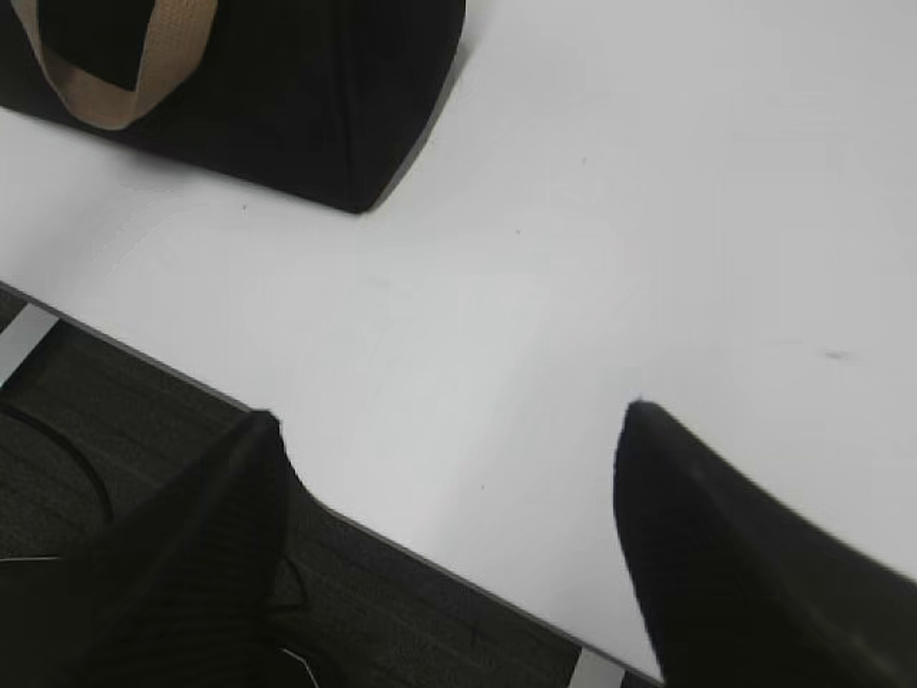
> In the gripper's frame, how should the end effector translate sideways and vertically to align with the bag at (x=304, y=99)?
It's 6.5 cm to the left and 3.0 cm up in the gripper's frame.
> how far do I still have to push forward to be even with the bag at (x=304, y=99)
24.0 cm forward.
